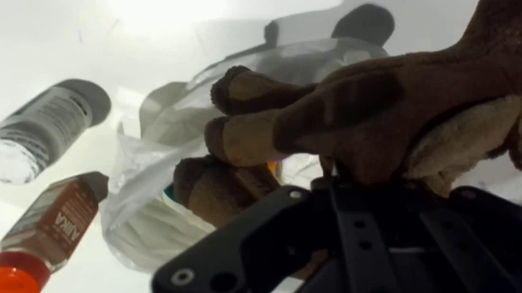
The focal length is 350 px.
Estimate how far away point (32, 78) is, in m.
0.303
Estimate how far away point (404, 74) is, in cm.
13.1
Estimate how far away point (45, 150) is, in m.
0.253
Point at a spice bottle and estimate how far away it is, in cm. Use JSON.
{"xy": [37, 246], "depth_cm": 28.3}
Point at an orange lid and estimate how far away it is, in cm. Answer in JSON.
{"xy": [18, 272], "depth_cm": 26.6}
